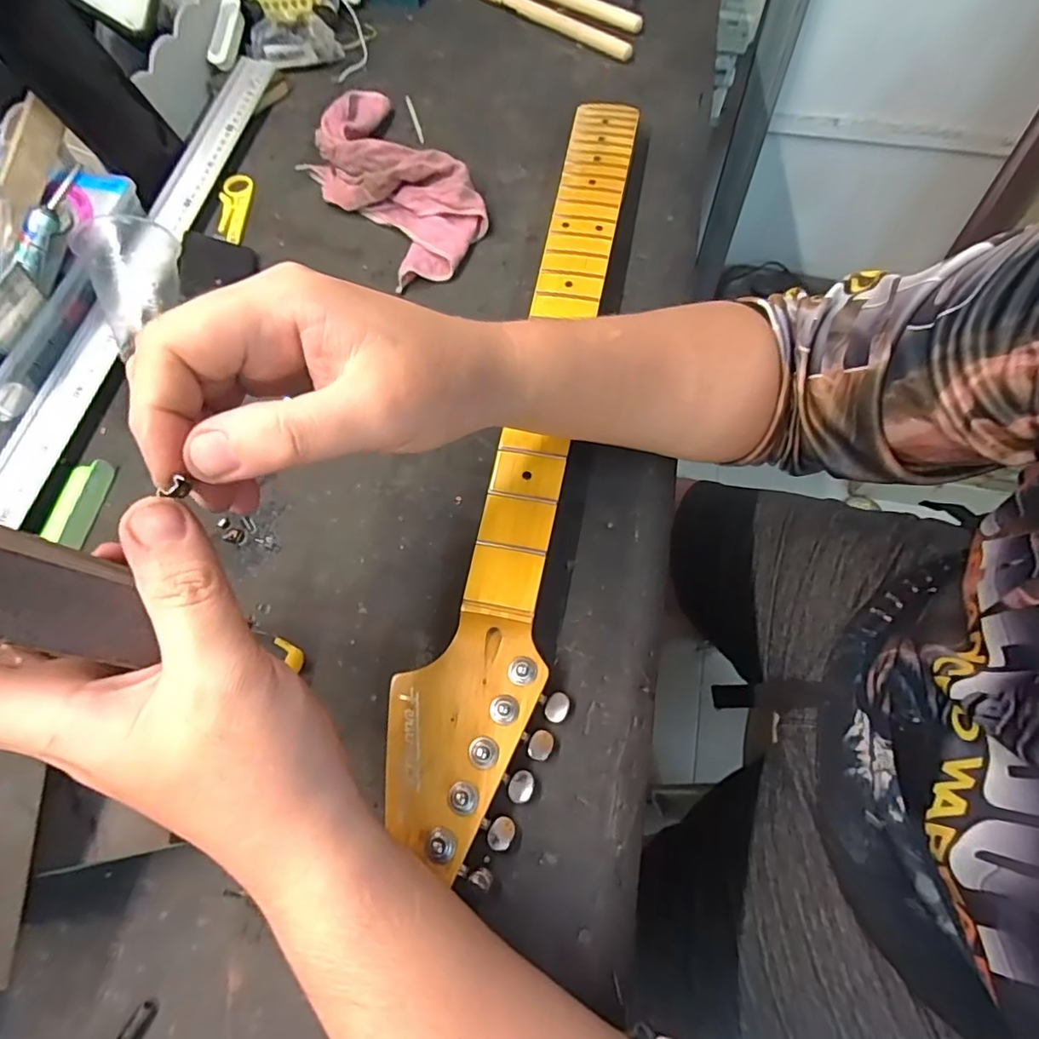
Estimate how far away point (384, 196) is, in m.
0.459
